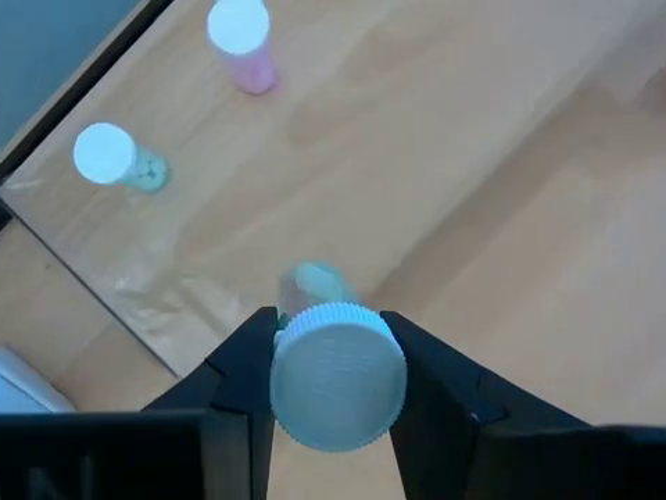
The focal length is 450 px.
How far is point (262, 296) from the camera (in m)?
0.256
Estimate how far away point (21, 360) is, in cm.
30.9
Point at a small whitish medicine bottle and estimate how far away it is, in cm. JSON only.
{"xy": [113, 161], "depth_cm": 19.5}
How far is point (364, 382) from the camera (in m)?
0.080
